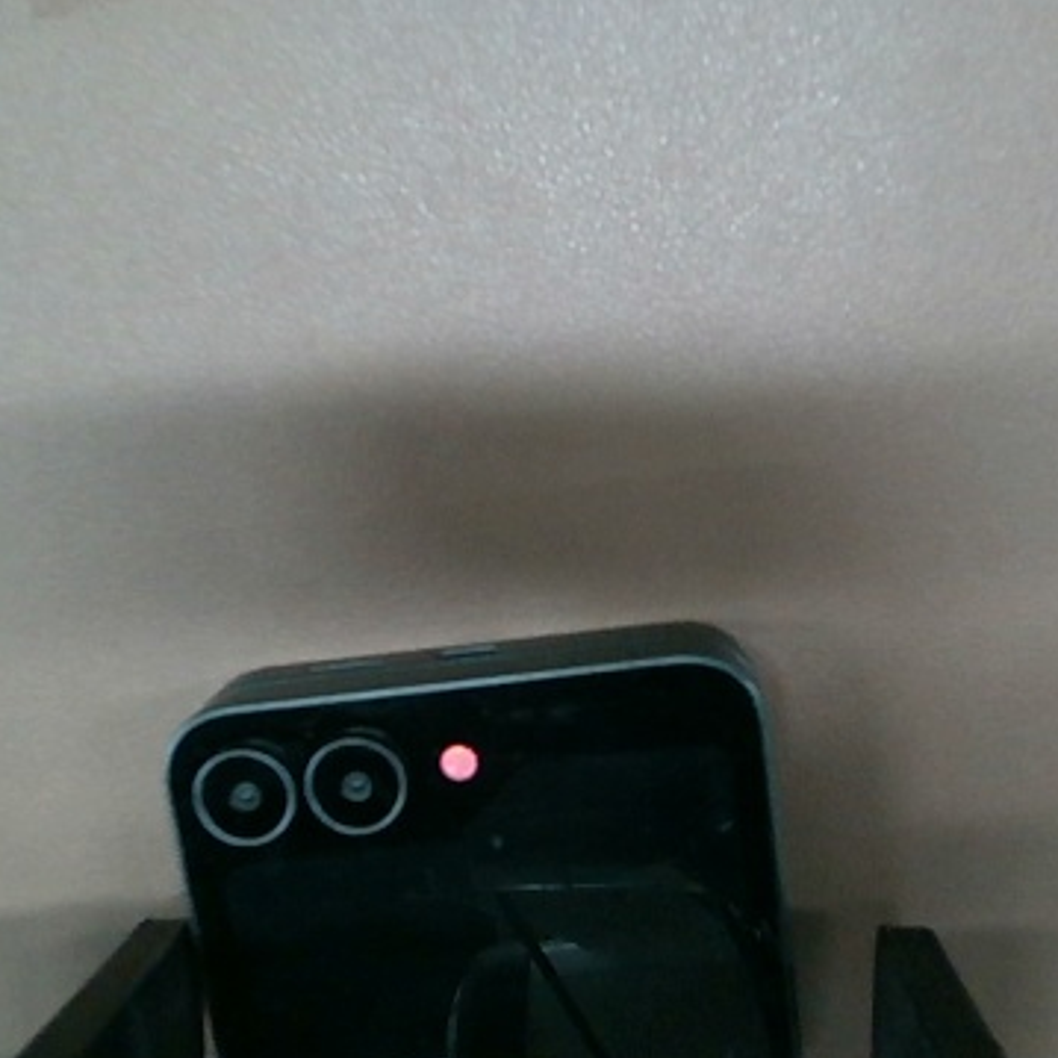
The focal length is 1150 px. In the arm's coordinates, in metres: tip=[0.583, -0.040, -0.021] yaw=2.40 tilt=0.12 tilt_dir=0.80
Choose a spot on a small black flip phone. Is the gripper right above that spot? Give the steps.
Small black flip phone: at (487, 950)
Going straight down, the gripper lands at: (541, 951)
Error right in the picture ≈ -0.004 m
Error up in the picture ≈ 0.016 m
Picture right, in the arm's axes = (cos(yaw), sin(yaw)) = (cos(2.40), sin(2.40)) = (-0.737, 0.675)
Picture up, in the arm's axes = (-sin(yaw), cos(yaw)) = (-0.675, -0.737)
Move = error right · picture right + error up · picture up = -0.004 · (-0.737, 0.675) + 0.016 · (-0.675, -0.737) = (-0.008, -0.014) m
Goal = tip + move = (0.583, -0.040) + (-0.008, -0.014) = (0.575, -0.054) m
Length of the move = √((-0.008)² + (-0.014)²) = 0.016 m
Lined up (within 0.02 m)? 0.016 < 0.02, so yes
